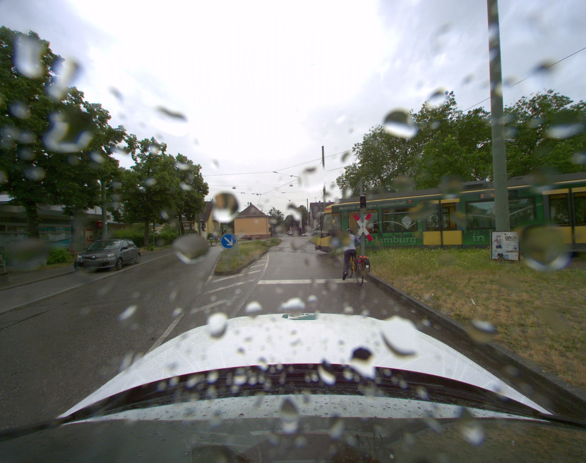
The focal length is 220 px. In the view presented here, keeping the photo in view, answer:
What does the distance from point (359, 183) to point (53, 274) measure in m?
29.8

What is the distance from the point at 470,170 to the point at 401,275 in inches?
765

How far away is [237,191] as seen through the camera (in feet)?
28.8

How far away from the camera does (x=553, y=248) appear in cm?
866

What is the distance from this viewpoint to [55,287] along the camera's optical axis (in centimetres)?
743

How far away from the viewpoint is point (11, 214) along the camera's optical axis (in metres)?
15.4

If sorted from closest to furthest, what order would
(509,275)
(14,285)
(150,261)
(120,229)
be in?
(509,275) < (14,285) < (150,261) < (120,229)

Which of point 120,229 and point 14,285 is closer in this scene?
point 14,285

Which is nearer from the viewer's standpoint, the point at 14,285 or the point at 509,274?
the point at 509,274

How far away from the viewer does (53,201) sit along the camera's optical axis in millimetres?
13239

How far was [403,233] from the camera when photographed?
11.0 metres

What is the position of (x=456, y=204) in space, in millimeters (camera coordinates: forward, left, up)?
(10075, -7327, 1169)

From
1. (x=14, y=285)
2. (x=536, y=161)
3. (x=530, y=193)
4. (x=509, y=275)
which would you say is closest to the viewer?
(x=509, y=275)

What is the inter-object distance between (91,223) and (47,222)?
13.1 feet

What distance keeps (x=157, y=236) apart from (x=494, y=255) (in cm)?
3607

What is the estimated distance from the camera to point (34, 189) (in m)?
12.8

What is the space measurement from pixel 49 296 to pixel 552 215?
17.7m

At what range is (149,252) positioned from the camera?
825 inches

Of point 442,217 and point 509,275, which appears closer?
point 509,275

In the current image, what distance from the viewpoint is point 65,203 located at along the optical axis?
1363 centimetres

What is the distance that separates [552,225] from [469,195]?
295 centimetres

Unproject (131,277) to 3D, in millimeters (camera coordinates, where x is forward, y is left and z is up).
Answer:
(8918, 6726, -1887)

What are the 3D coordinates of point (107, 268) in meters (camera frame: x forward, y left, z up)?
(10.55, 9.15, -1.79)
